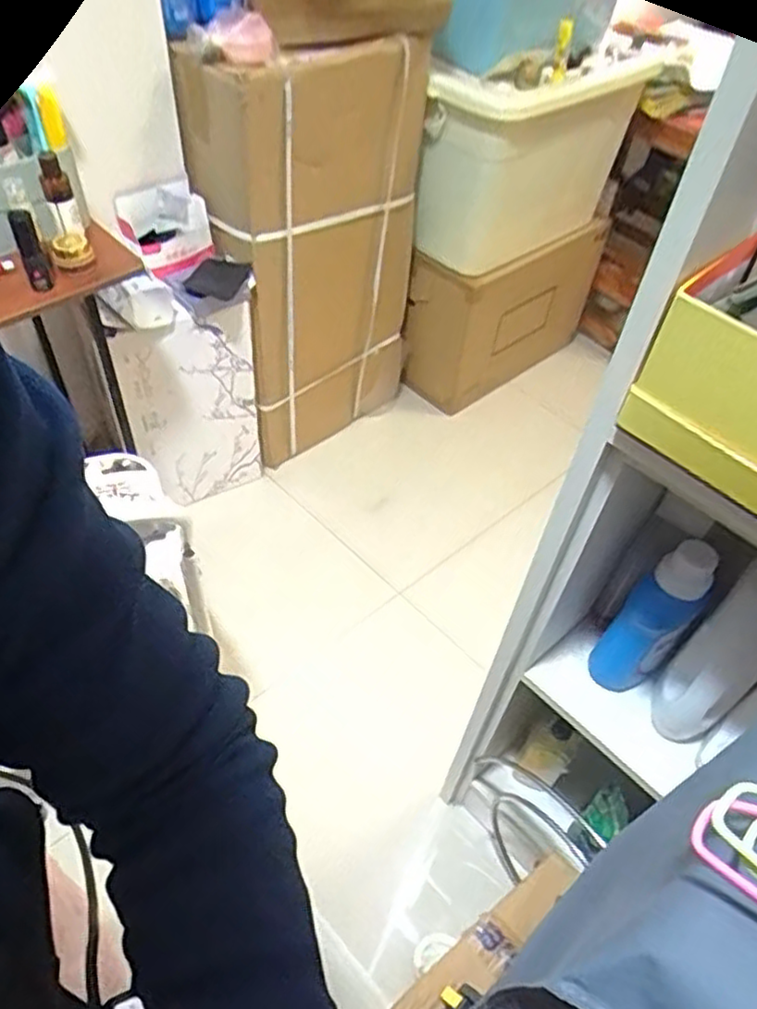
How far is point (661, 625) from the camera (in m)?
0.77
